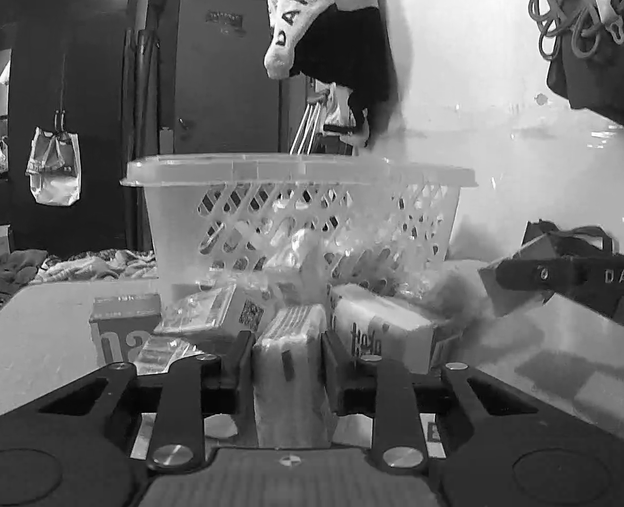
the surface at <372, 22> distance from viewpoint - 1.30 metres.
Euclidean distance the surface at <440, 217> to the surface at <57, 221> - 2.37 metres.
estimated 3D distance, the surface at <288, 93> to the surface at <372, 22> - 1.45 metres.
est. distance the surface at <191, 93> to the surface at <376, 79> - 1.58 metres.
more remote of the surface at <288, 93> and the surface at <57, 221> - The surface at <288, 93>.
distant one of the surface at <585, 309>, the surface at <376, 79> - The surface at <376, 79>.
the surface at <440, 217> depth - 0.32 metres.
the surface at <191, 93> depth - 2.41 metres.
